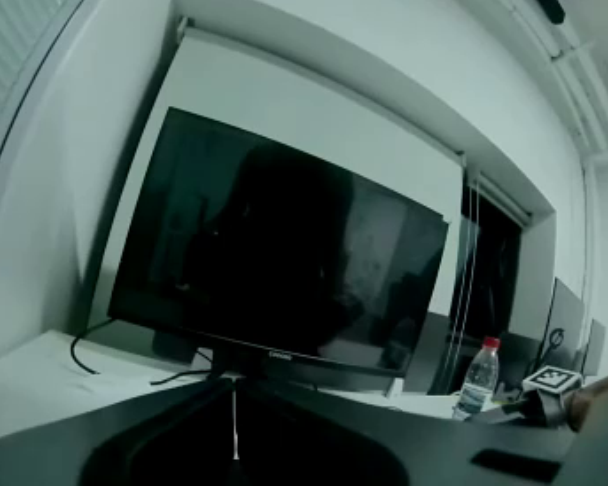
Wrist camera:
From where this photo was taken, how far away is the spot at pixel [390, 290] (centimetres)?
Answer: 54.9 centimetres from the camera.
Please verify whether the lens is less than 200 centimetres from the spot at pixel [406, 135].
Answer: Yep.
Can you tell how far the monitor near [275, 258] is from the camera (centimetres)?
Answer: Approximately 45.9 centimetres.
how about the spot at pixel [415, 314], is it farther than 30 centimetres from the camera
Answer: Yep.
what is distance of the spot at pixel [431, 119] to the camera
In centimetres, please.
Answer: Estimated at 112.5 centimetres.
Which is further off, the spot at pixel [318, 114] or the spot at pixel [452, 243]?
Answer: The spot at pixel [452, 243] is further.
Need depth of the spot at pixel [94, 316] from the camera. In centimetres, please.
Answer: 57.6 centimetres.
